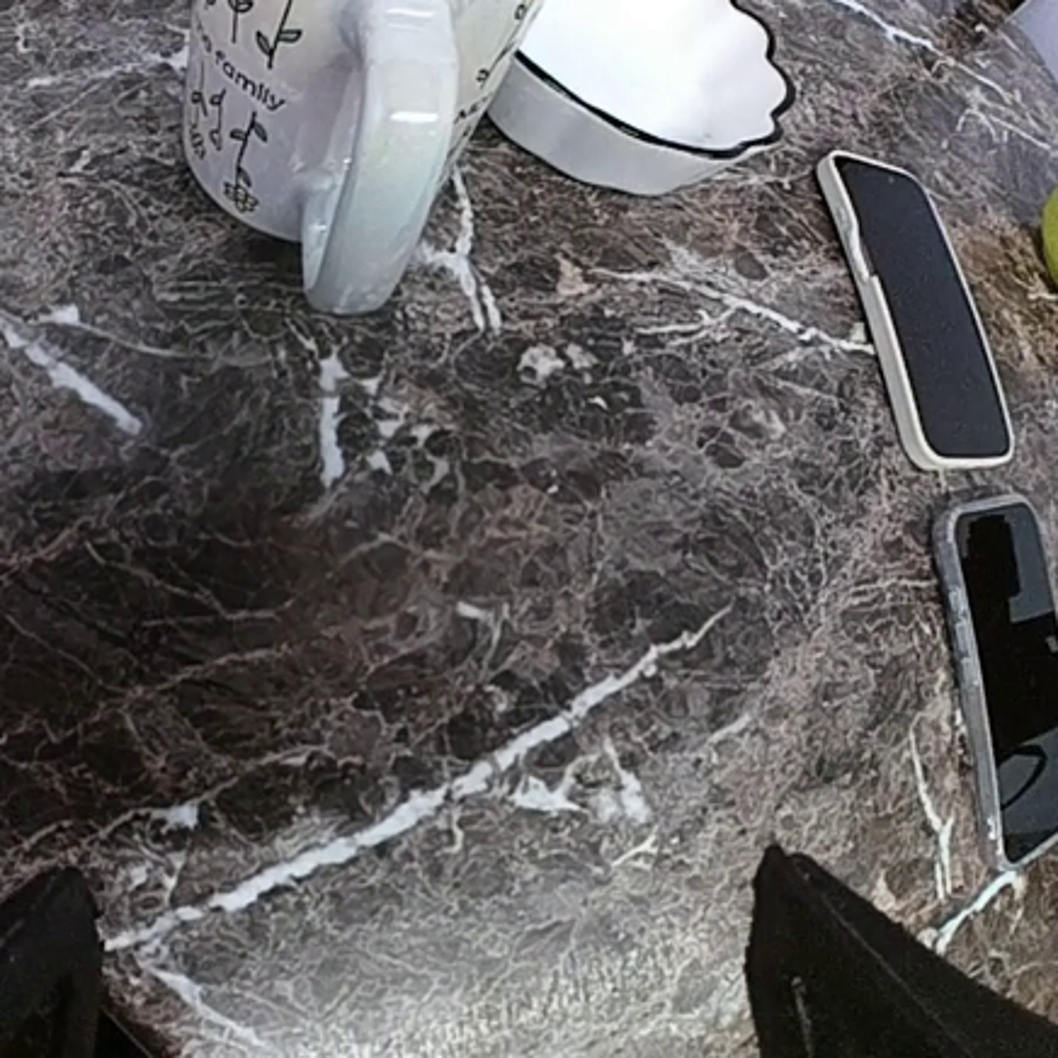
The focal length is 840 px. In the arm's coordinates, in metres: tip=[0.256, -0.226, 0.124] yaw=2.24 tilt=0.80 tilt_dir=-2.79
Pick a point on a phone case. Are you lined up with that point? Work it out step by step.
Phone case: pixel (833, 190)
Where the gripper would land if lowered vertically: (286, 838)
Error right in the image ≈ 0.225 m
Error up in the image ≈ 0.243 m
Image right, in the arm's axes = (cos(yaw), sin(yaw)) = (cos(2.24), sin(2.24)) = (-0.620, 0.784)
Image up, in the arm's axes = (-sin(yaw), cos(yaw)) = (-0.784, -0.620)
Move = error right × image right + error up × image up = 0.225 × (-0.620, 0.784) + 0.243 × (-0.784, -0.620) = (-0.330, 0.026) m
New position = tip + move = (0.256, -0.226) + (-0.330, 0.026) = (-0.074, -0.200) m
Distance to move = √((-0.330)² + 0.026²) = 0.331 m
Lined up (within 0.02 m)? 0.331 ≥ 0.02, so no
